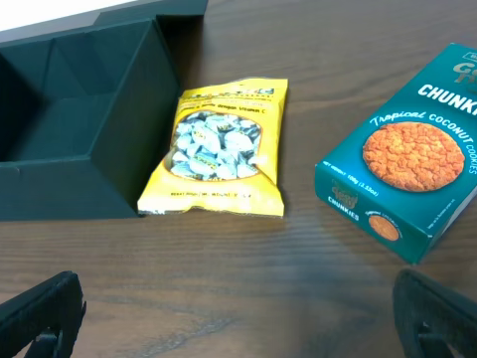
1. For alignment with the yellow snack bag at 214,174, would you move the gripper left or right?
Should be left.
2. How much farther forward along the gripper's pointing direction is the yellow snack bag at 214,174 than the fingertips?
Roughly 6.1 in ahead of the tips.
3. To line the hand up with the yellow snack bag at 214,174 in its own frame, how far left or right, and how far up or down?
Move the gripper 0.6 in to the left and 1.2 in down.
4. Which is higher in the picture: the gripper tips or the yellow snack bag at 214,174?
The yellow snack bag at 214,174 is higher in the picture.
